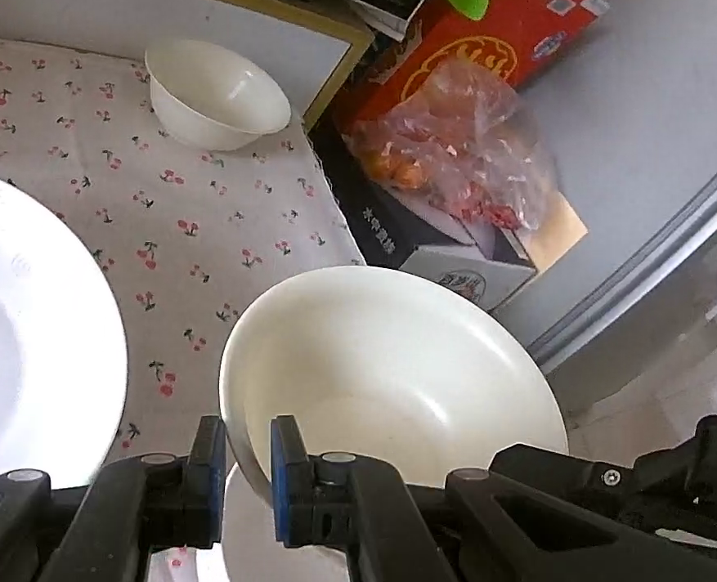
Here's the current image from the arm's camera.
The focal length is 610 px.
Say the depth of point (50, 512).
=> 79mm.
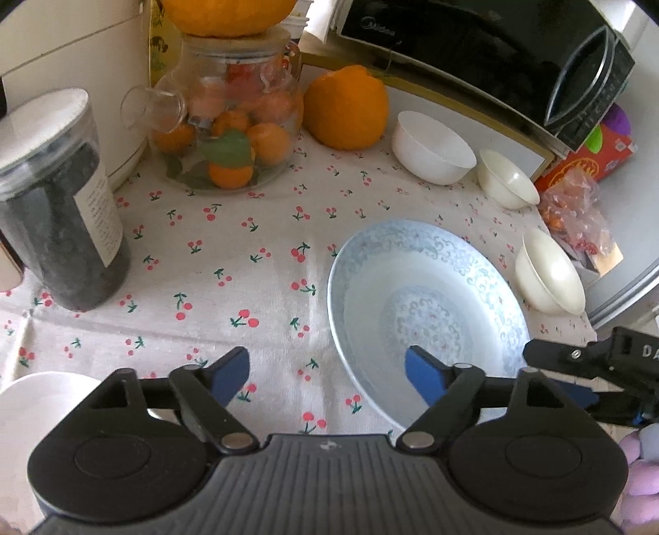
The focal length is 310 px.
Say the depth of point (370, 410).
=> 180mm.
